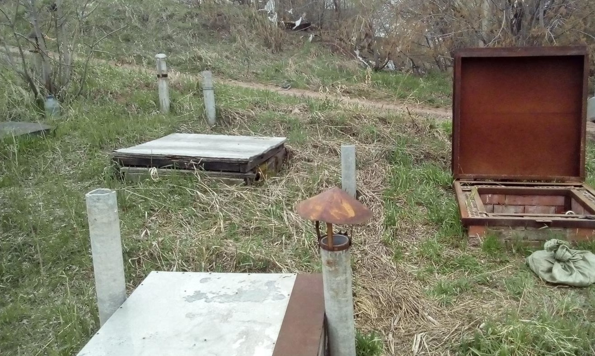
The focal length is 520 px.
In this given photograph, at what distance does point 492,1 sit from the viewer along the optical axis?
1094 centimetres

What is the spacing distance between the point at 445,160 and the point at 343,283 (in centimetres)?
466

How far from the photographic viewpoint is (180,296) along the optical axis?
9.11ft

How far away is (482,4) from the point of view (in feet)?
37.0

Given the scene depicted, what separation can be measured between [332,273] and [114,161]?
3.71 m

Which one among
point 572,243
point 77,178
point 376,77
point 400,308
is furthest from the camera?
point 376,77

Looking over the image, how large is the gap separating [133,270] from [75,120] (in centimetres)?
385

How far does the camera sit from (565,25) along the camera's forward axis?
10289 millimetres

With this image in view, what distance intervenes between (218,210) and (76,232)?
1165 millimetres

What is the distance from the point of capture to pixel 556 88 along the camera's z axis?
228 inches

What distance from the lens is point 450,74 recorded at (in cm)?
1295

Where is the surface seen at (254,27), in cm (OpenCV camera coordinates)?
(-135, -469, 1625)

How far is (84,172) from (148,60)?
8.27 metres

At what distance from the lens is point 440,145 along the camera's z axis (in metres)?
7.04

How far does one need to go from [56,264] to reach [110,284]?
1.49 m

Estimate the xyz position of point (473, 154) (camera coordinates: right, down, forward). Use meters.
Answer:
(1.99, -0.26, 5.92)

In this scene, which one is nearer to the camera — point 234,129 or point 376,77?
point 234,129

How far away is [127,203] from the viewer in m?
4.72

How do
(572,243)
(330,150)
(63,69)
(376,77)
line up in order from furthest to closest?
1. (376,77)
2. (63,69)
3. (330,150)
4. (572,243)

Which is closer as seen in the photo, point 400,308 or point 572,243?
point 400,308

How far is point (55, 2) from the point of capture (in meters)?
7.83

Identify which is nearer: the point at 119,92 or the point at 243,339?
the point at 243,339

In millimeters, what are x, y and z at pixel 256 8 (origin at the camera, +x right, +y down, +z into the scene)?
(-1351, -5568, 17172)
